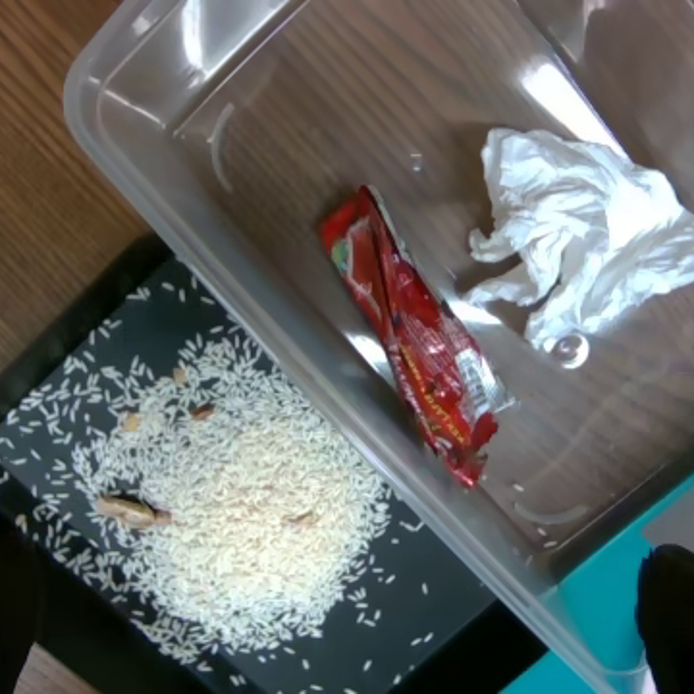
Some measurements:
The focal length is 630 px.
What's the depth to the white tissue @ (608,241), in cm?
approx. 24.6 centimetres
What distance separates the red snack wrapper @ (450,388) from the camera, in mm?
approx. 283 millimetres
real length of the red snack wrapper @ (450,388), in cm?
approx. 13.1 centimetres
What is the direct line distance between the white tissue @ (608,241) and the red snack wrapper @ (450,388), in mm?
approx. 90 millimetres
